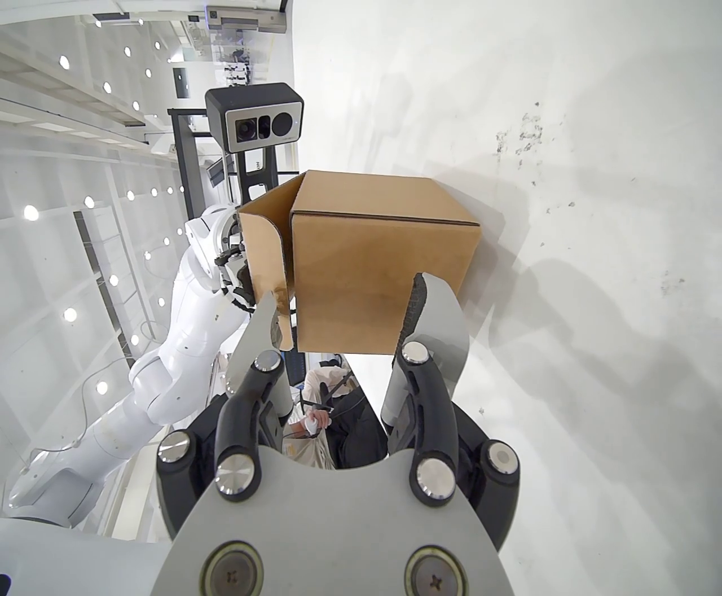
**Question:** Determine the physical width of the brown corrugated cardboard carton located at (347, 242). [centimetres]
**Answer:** 10.3 cm

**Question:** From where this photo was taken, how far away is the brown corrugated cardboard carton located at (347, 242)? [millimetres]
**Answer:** 117 mm

